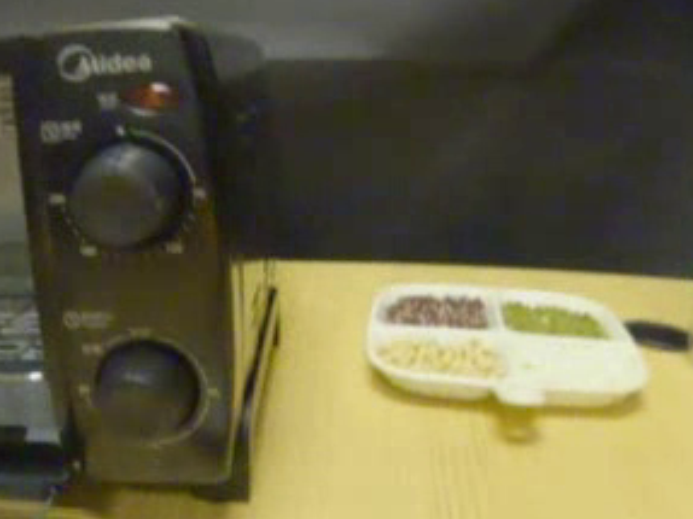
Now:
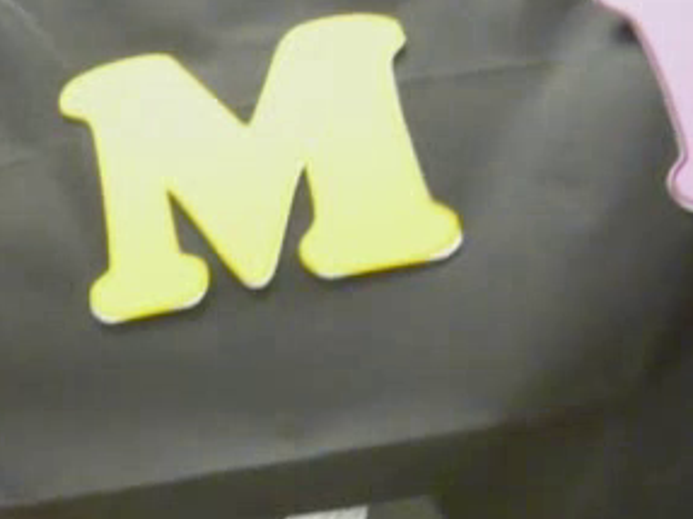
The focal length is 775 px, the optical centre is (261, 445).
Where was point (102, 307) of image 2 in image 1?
out of view
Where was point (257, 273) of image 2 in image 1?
out of view
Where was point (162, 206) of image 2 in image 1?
out of view
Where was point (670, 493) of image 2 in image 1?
[551, 180]
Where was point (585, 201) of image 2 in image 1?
out of view
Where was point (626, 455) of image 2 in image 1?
[509, 129]
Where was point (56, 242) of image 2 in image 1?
out of view
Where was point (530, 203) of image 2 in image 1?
out of view
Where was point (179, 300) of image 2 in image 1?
out of view
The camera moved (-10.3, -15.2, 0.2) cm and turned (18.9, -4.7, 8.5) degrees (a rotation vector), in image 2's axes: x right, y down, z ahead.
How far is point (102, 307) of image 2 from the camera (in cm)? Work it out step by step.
In image 1: out of view, so can't triangulate
Estimated depth ~ 69.7 cm
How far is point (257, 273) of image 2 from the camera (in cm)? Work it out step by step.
In image 1: out of view, so can't triangulate
Estimated depth ~ 68.7 cm
